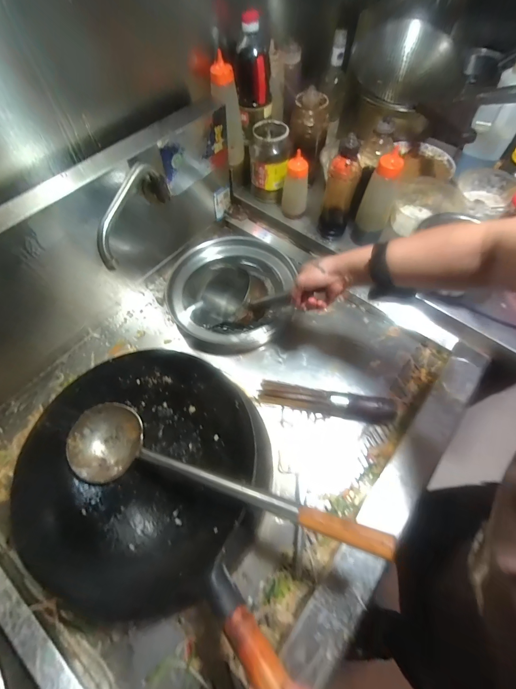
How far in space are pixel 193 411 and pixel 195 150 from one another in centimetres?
56.6

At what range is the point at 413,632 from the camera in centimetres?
71.2

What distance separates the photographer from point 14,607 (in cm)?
49.5

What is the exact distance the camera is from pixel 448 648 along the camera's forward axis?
68.1 centimetres

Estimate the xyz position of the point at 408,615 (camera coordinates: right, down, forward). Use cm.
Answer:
(34.0, 61.1, 72.2)

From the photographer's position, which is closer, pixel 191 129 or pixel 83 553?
pixel 83 553

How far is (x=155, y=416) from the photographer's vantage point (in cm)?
61.5

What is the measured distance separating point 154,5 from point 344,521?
153.1 centimetres

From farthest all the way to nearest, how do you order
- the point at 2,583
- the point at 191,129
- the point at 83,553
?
the point at 191,129 → the point at 2,583 → the point at 83,553

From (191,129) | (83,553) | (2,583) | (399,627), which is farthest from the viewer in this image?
(399,627)

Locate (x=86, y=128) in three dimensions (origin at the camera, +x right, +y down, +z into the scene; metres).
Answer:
(-0.302, -0.379, 0.554)

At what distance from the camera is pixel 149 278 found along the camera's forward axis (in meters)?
0.841

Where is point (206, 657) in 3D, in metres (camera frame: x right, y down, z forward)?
(-0.079, 0.475, 0.496)

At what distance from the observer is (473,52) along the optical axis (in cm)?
137.4

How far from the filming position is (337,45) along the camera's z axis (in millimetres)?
789

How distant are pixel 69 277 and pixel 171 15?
98.5cm

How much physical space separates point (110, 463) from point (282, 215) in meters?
0.688

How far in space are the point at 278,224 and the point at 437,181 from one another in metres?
0.415

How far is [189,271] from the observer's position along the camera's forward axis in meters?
0.790

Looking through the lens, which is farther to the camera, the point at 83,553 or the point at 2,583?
the point at 2,583

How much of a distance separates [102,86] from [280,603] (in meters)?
1.492

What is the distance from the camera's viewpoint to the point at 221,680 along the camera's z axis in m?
0.488

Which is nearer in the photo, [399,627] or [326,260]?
[326,260]
